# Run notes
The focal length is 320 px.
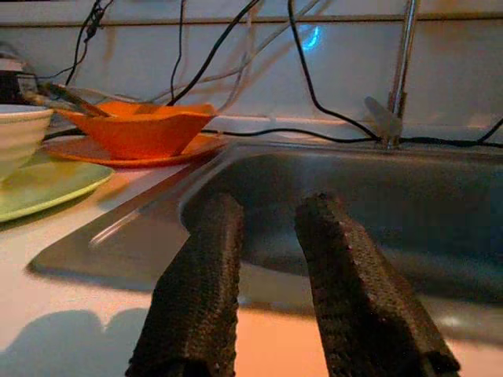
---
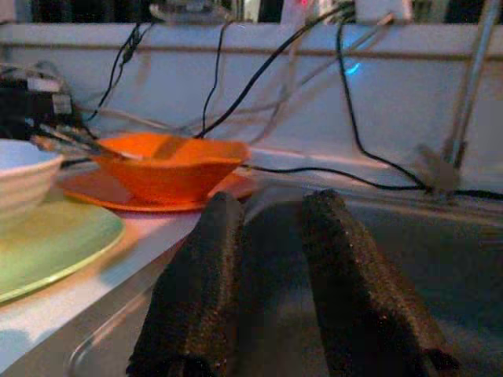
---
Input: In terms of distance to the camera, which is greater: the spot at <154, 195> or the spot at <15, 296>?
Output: the spot at <154, 195>
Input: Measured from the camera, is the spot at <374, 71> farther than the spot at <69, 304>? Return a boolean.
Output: true
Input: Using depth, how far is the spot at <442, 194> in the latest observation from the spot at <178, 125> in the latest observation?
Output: 43.3 centimeters
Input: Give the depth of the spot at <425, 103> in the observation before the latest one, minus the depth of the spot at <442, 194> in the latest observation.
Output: 9.7 centimeters
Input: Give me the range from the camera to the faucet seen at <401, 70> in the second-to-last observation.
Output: 46.4 centimeters
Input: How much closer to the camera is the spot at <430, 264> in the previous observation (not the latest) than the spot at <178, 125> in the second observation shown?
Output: 10.2 centimeters
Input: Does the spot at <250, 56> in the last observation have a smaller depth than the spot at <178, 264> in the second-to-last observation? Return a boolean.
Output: false
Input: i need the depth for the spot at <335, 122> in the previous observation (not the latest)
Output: 54.3 centimeters
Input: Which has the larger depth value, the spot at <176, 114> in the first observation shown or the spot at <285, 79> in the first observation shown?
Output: the spot at <285, 79> in the first observation shown
